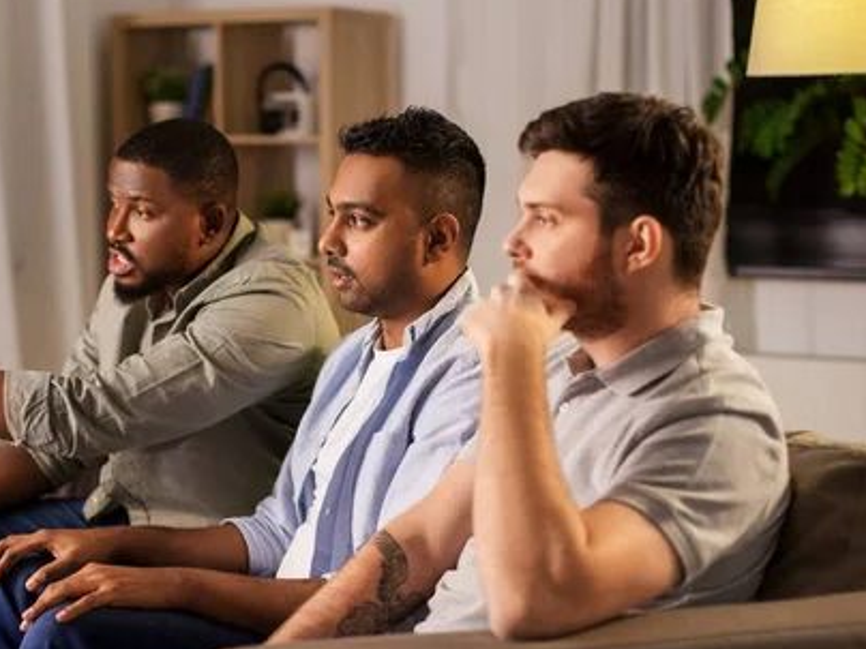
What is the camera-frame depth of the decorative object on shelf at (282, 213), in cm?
529.3
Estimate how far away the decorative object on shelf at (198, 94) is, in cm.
522.7
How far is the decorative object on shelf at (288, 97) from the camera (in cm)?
526.6
